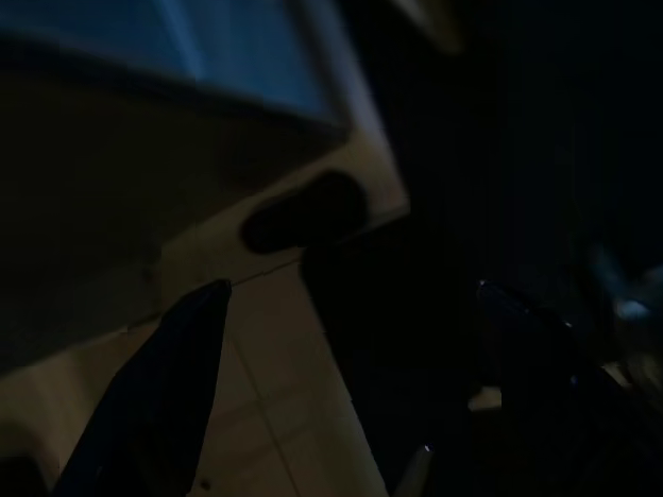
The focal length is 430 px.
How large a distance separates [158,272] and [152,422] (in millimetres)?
790

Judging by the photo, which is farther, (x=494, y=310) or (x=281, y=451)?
(x=281, y=451)

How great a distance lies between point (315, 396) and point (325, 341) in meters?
0.105

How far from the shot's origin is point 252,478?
81.7 centimetres

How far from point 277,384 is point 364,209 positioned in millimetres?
347

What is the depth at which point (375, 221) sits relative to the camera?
2.021 ft

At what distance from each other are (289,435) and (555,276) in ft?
1.676

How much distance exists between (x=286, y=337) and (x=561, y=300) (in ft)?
1.351

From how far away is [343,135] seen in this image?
0.593m

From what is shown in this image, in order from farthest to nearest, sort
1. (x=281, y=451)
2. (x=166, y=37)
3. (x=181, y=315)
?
(x=281, y=451) > (x=166, y=37) > (x=181, y=315)

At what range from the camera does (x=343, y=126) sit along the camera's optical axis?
589mm

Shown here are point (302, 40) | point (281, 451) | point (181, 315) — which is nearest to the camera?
point (181, 315)

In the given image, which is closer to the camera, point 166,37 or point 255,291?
point 166,37

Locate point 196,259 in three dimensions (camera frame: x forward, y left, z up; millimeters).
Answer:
(758, 237, -19)

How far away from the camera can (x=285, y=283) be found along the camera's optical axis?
693 mm

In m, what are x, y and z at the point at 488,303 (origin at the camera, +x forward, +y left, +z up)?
(0.108, -0.039, -0.014)

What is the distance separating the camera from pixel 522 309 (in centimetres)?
9.6

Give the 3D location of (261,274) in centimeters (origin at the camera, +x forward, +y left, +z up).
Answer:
(70.8, 11.3, -4.2)

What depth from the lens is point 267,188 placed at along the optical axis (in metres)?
0.661

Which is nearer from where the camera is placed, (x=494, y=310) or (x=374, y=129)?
(x=494, y=310)

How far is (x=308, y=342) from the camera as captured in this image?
700 millimetres

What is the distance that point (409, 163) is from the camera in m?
0.585

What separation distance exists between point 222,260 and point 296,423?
0.308m
